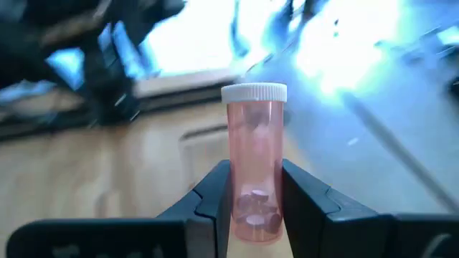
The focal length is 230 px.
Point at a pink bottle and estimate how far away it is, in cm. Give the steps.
Pixel: (254, 99)
Endpoints: (254, 83), (254, 242)
Size in pixels = 242 − 83 = 159 px
Real size ≈ 6.2 cm
Depth = focal length × real size ÷ size in pixels = 230 × 6.2 ÷ 159 = 9.0 cm
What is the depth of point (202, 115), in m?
0.687
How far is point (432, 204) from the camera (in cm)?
144.8
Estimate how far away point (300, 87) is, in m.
2.171
